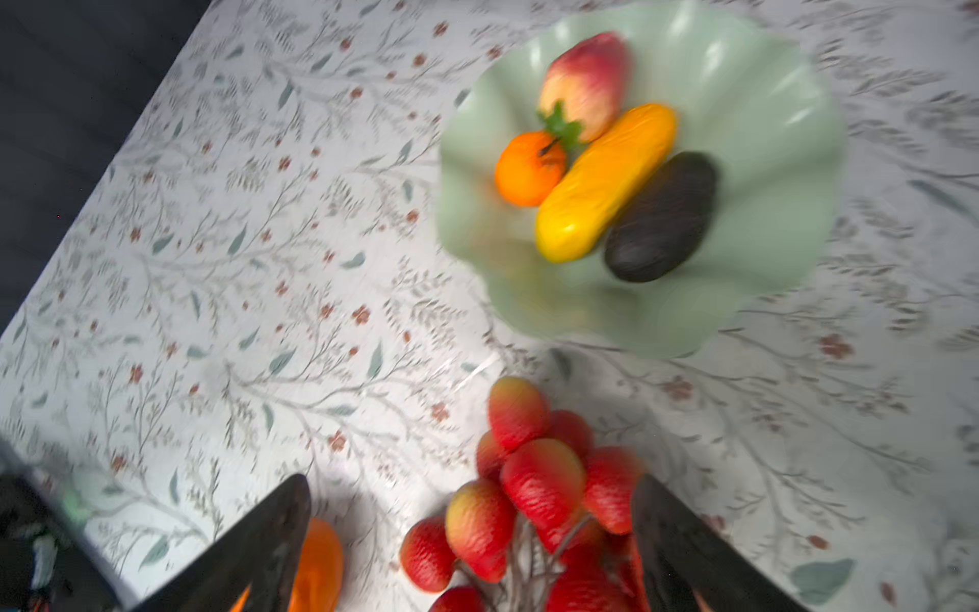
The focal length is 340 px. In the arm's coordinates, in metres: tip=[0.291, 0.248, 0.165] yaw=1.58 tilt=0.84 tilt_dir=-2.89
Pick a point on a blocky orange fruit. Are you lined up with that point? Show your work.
Blocky orange fruit: pixel (317, 566)
Where the gripper would land, going straight down: (514, 464)
Error right in the image ≈ -0.130 m
Error up in the image ≈ -0.059 m
Image right, in the arm's axes = (cos(yaw), sin(yaw)) = (cos(1.58), sin(1.58)) = (-0.009, 1.000)
Image up, in the arm's axes = (-sin(yaw), cos(yaw)) = (-1.000, -0.009)
Move = error right * image right + error up * image up = -0.130 * (-0.009, 1.000) + (-0.059) * (-1.000, -0.009) = (0.060, -0.129) m
Target = tip + move = (0.291, 0.248) + (0.060, -0.129) = (0.351, 0.119) m
Distance to move = sqrt(0.060^2 + (-0.129)^2) = 0.142 m
Lined up (within 0.02 m)? 0.142 >= 0.02, so no
